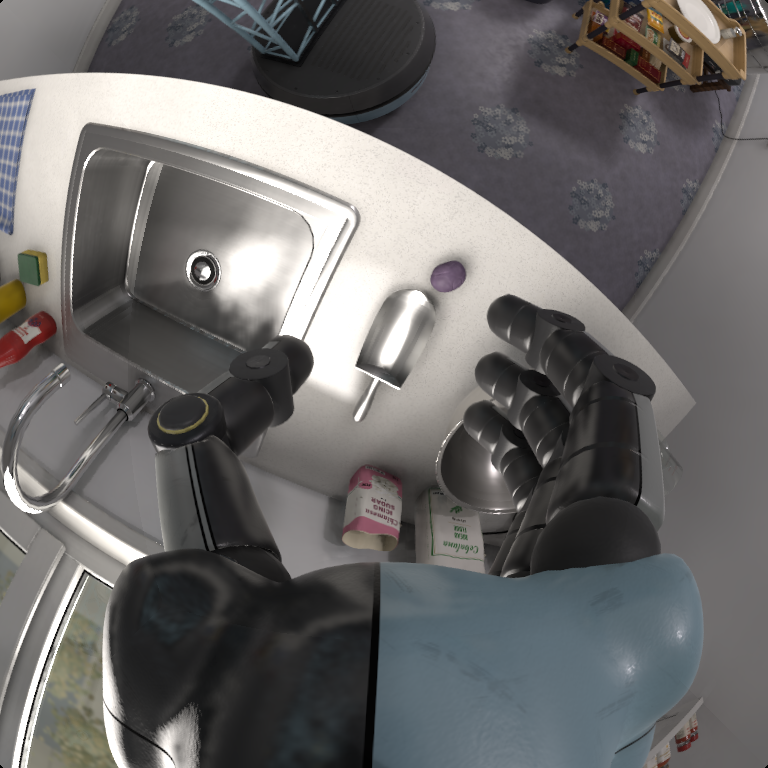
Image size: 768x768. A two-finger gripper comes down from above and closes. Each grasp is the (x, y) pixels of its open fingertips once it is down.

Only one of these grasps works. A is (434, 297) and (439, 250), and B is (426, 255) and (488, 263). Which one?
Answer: A

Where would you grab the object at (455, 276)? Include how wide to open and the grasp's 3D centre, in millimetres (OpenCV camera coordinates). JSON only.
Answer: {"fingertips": [[440, 253], [452, 294]], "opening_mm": 57, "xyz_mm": [81, -141, 398]}

